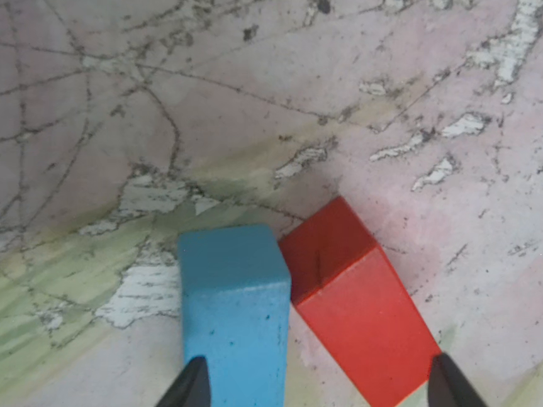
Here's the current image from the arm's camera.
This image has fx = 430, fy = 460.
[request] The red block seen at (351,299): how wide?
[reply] 28 mm
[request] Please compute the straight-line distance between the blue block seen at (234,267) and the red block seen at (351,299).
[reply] 34 mm
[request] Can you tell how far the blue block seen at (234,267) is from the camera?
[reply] 116 mm
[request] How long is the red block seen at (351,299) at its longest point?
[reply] 64 mm
